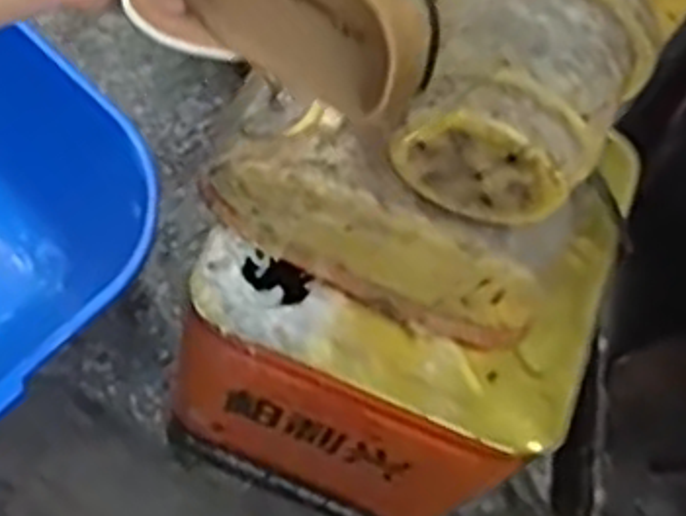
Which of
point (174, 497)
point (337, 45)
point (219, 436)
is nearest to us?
point (337, 45)

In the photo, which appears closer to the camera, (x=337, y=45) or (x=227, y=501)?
(x=337, y=45)

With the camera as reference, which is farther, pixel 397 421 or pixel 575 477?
pixel 575 477

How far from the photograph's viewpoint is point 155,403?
998mm

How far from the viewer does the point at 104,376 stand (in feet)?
3.268

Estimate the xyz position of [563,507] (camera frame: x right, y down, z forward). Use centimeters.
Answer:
(17.4, 20.1, 96.2)

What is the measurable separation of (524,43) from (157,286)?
57.3 cm

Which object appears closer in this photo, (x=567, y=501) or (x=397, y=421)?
(x=397, y=421)

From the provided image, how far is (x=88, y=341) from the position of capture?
0.999 metres

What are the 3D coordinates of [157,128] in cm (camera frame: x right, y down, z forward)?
(-19.0, -13.3, 111.3)

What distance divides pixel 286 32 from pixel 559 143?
5.73 inches

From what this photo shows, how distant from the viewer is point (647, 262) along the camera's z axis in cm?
97.5

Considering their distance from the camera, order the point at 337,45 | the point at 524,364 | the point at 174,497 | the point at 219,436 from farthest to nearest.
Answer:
the point at 174,497 → the point at 219,436 → the point at 524,364 → the point at 337,45

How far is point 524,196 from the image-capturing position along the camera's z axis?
582 millimetres

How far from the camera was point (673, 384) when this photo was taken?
0.906m

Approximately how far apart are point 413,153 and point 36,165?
1.823 feet

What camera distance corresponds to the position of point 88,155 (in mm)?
1024

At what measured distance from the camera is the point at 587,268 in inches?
28.62

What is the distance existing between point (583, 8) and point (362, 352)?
0.809 feet

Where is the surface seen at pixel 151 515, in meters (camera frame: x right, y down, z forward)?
(-0.168, 0.225, 0.966)

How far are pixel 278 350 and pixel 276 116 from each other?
0.142 meters

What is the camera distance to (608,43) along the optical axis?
1.852ft

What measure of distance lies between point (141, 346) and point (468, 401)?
41.3cm
